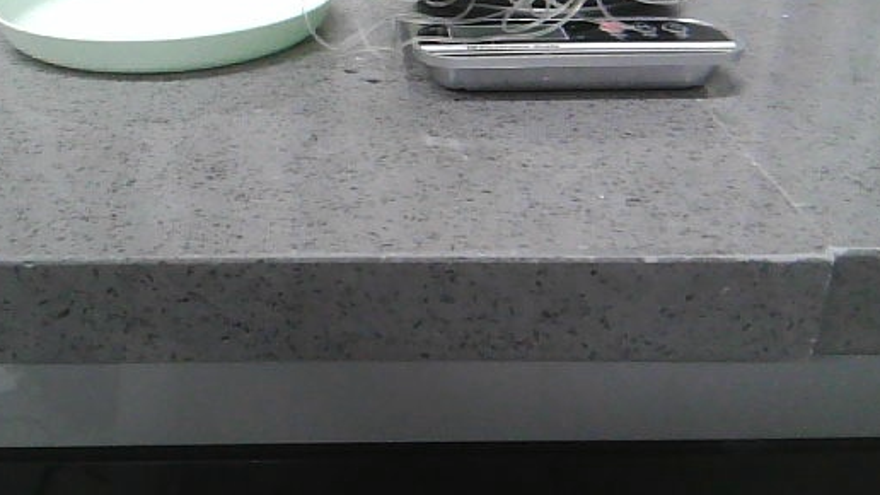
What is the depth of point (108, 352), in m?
0.27
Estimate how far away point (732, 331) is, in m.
0.27
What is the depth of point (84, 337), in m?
0.27
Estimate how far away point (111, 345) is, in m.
0.27
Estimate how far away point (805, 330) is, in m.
0.27
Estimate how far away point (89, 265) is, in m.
0.26
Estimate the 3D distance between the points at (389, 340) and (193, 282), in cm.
6.4
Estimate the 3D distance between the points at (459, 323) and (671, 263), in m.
0.07
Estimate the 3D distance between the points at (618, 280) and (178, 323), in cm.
13.8
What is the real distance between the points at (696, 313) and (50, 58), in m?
0.30
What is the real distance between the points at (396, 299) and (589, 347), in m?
0.07
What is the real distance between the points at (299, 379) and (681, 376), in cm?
13.6
